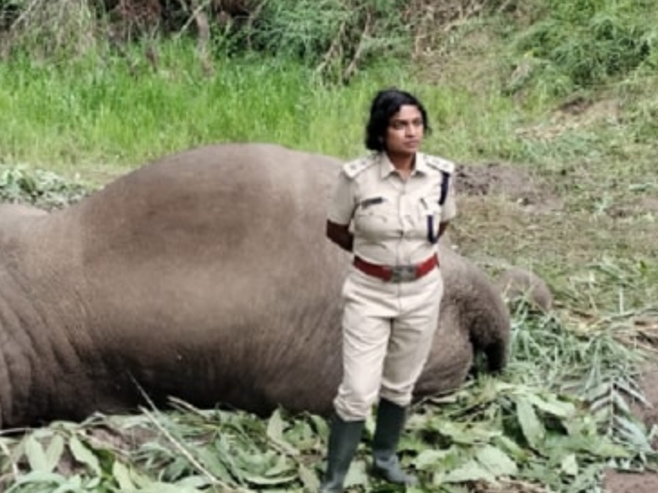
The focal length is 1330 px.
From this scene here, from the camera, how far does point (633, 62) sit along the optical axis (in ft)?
39.1

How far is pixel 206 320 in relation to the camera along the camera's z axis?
5042 mm

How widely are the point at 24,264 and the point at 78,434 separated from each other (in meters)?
0.89

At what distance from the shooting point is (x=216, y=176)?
16.8 feet

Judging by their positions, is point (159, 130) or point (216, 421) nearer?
point (216, 421)

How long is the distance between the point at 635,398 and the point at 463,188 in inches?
148

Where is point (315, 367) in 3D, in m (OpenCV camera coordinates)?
(-0.05, 0.47, 5.20)

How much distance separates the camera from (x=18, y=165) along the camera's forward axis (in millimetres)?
8996

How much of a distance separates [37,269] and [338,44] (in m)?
8.86

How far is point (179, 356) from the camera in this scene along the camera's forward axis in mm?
5082

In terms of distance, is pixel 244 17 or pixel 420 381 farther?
pixel 244 17

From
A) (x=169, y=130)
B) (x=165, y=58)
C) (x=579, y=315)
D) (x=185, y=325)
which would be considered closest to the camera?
(x=185, y=325)

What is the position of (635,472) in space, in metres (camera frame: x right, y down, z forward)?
(1.10, 0.81, 4.91)

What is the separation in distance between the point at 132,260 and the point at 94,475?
38.2 inches

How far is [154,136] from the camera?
419 inches

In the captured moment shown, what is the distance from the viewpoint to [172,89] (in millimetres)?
12091

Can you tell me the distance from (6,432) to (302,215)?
4.78 feet

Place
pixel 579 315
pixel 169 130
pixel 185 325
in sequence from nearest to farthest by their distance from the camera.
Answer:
pixel 185 325
pixel 579 315
pixel 169 130

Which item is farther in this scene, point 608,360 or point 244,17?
point 244,17

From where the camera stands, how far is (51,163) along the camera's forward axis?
10131 millimetres

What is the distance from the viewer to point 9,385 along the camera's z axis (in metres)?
5.26

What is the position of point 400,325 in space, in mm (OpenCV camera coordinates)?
(233, 261, 4410)

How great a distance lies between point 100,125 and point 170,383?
601 cm
